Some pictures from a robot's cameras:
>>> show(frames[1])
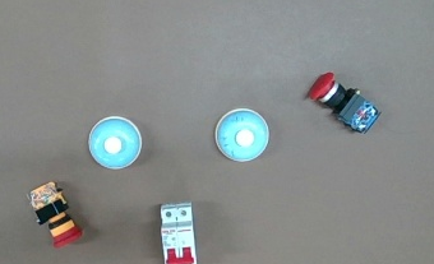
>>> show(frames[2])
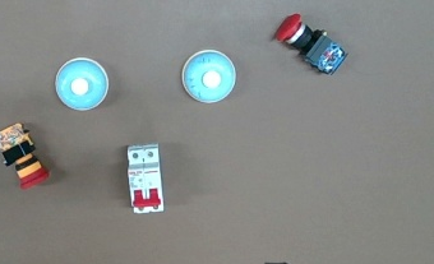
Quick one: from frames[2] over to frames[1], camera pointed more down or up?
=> up
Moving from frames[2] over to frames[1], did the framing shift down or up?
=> up
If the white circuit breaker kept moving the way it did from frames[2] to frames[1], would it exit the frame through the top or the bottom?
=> the bottom
